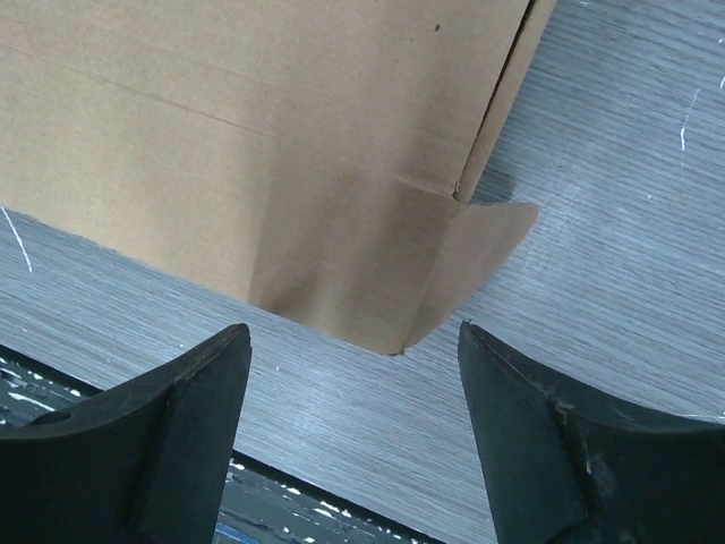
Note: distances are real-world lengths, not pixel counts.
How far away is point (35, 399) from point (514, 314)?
298 millimetres

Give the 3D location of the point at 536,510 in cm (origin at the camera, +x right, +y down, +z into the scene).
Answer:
(3.5, 4.5, 8.6)

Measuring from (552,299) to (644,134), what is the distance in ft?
0.235

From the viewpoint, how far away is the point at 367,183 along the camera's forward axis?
0.117 metres

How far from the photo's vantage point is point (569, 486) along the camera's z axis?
72mm

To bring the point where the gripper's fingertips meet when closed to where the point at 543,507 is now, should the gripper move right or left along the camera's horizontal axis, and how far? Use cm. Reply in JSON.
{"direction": "right", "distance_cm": 3.7}

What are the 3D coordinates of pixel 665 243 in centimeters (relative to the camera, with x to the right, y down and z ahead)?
(12.1, -1.3, 17.2)

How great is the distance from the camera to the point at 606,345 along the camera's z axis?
0.634ft

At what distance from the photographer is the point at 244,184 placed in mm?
126

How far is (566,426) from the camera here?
72 millimetres

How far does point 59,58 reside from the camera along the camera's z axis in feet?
0.406

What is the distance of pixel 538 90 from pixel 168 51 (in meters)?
0.125

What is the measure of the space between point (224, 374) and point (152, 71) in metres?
0.085

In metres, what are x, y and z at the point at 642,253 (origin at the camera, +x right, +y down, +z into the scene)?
(0.114, -0.010, 0.176)

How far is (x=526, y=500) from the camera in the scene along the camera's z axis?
0.091m

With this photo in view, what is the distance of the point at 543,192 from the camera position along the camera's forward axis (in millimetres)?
175

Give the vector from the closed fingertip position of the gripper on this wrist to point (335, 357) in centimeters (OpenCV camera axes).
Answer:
(-0.8, 2.3, 7.6)

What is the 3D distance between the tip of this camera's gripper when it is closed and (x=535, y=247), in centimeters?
8.9

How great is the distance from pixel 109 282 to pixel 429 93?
20.4cm

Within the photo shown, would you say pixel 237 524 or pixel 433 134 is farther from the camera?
pixel 237 524

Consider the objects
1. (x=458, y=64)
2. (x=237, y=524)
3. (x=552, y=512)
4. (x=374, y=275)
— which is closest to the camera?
(x=552, y=512)

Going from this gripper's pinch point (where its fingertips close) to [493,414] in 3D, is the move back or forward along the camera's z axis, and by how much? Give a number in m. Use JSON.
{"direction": "back", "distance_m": 0.038}

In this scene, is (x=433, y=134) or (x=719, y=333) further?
(x=719, y=333)

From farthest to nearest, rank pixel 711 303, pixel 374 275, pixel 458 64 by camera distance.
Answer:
pixel 711 303 > pixel 374 275 > pixel 458 64

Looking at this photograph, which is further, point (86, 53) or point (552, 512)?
point (86, 53)

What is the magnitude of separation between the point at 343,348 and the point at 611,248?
12.7cm

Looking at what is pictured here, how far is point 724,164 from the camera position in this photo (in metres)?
0.158
